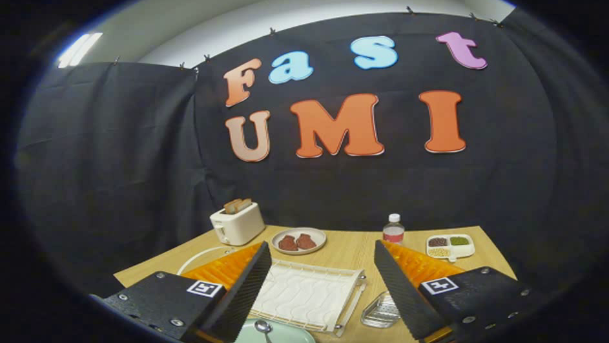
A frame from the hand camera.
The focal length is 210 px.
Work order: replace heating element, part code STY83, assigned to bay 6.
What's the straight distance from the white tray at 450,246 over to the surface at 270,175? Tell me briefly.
roughly 841 mm

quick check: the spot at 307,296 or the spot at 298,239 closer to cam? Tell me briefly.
The spot at 307,296.

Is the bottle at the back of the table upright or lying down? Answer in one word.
Upright

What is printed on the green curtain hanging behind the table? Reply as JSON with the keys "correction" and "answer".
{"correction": "The curtain is black, not green.", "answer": "Letters on it spell Fast UMI."}

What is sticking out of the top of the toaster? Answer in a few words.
Slices of bread

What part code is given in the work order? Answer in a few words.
STY83

